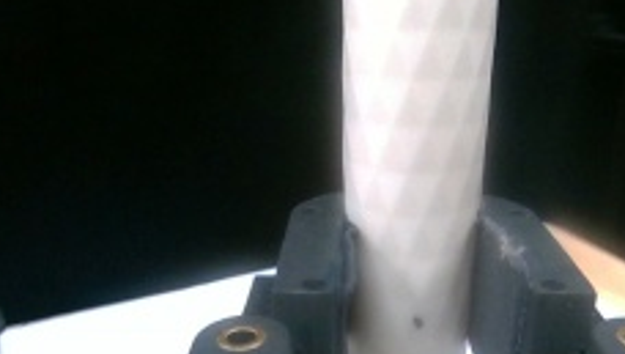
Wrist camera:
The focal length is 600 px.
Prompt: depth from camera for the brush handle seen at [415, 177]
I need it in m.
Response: Its depth is about 0.090 m.

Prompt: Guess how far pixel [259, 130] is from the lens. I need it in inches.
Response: It's about 42.6 in away.

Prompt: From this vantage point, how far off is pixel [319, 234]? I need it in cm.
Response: Estimated at 9.2 cm.

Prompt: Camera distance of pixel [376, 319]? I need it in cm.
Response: Around 9.6 cm.

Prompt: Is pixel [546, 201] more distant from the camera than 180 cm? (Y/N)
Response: N.

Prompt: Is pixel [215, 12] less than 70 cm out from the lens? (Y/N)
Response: N.

